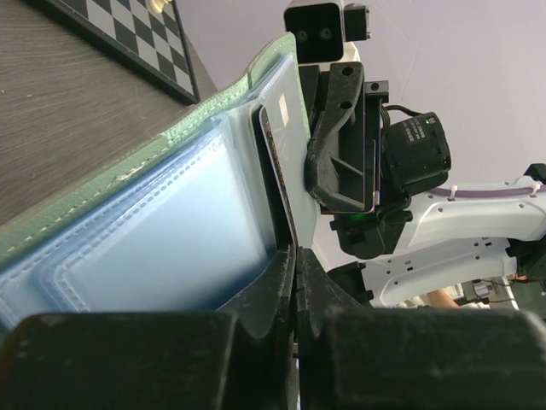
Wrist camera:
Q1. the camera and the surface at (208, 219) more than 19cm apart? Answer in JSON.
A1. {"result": false}

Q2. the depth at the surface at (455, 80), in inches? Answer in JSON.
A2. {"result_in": 26.2}

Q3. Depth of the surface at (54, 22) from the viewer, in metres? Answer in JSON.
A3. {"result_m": 0.385}

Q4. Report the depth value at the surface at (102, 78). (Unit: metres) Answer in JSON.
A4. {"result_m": 0.421}

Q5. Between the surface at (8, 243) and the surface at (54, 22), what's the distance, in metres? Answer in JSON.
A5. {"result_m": 0.404}

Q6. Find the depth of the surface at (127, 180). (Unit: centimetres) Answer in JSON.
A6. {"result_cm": 9.1}

